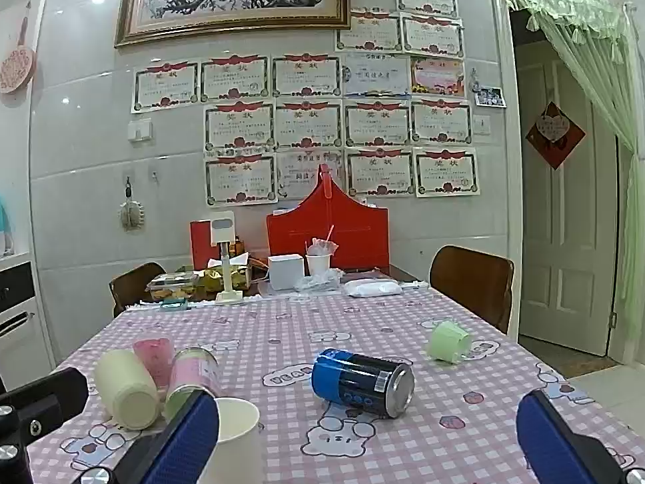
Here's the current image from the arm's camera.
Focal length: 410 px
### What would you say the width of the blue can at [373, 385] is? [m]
0.060 m

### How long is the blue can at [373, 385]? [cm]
12.3 cm

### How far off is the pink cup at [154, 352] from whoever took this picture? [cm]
52.9 cm

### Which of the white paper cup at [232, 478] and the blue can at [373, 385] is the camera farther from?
The blue can

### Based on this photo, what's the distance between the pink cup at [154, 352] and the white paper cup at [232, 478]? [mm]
314 mm

